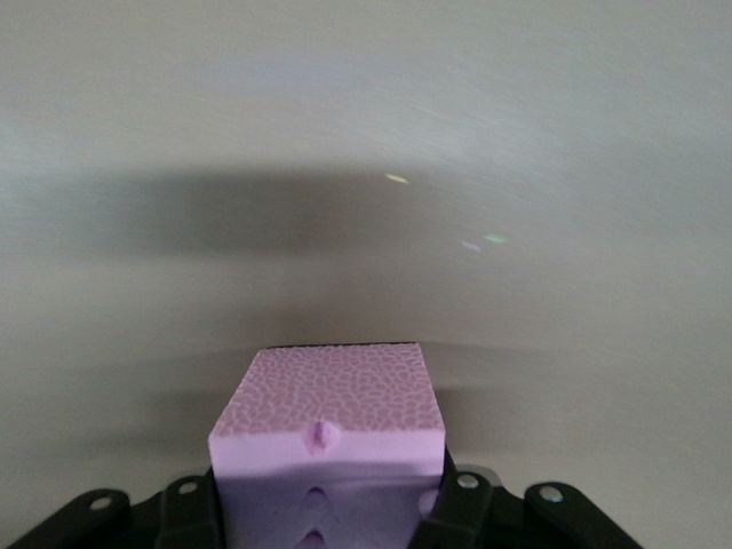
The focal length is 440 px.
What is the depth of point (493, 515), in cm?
10.5
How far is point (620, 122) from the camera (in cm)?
15.4
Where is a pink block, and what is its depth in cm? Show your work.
Pixel: (326, 443)
Edge pixels: (209, 446), (444, 446)
Size in the image = 444 - 209 = 235 px
Real size ≈ 5.8 cm
Depth = focal length × real size / size in the image = 440 × 5.8 / 235 = 10.9 cm
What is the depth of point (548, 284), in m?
0.17
